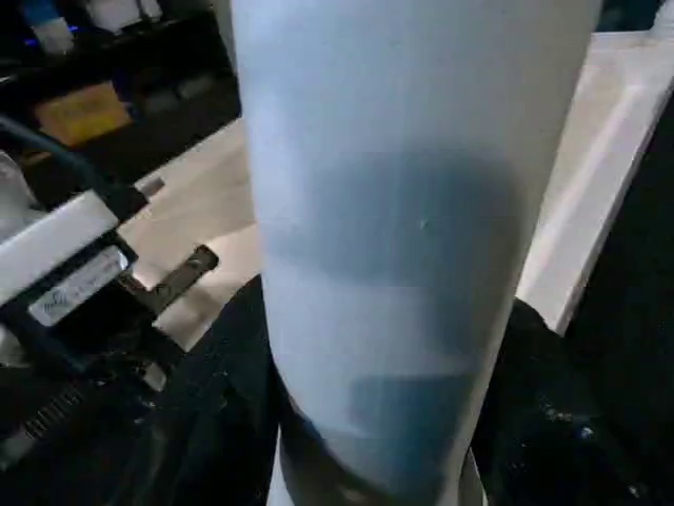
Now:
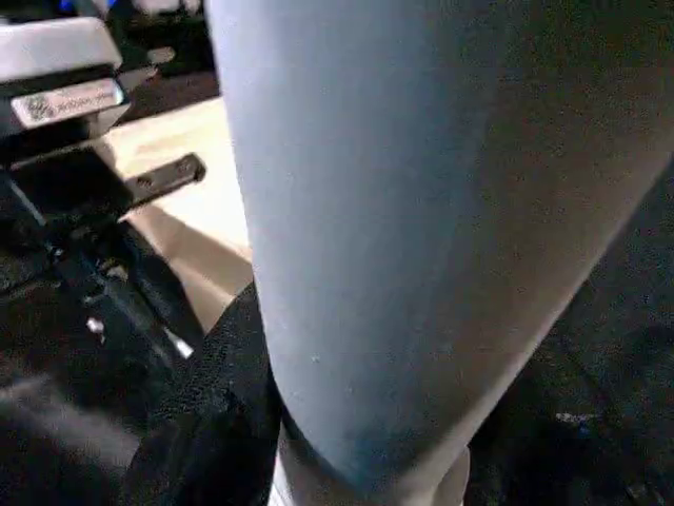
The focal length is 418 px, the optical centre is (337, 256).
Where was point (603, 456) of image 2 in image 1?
on the gripper
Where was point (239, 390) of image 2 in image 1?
on the gripper
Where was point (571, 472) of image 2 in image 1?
on the gripper
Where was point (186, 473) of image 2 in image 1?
on the gripper
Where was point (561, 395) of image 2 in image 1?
on the gripper
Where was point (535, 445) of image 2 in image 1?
on the gripper
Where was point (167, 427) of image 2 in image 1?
on the gripper
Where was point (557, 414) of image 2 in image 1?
on the gripper
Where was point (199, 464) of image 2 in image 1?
on the gripper
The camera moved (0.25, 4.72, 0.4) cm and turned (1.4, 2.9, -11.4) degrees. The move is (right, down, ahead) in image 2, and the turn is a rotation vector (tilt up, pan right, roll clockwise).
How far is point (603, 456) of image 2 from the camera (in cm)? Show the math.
In image 1: it moves with the camera, so can't triangulate
Depth by eye: about 6.2 cm
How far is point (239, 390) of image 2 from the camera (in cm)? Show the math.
In image 1: it moves with the camera, so can't triangulate
Depth by eye: about 7.2 cm
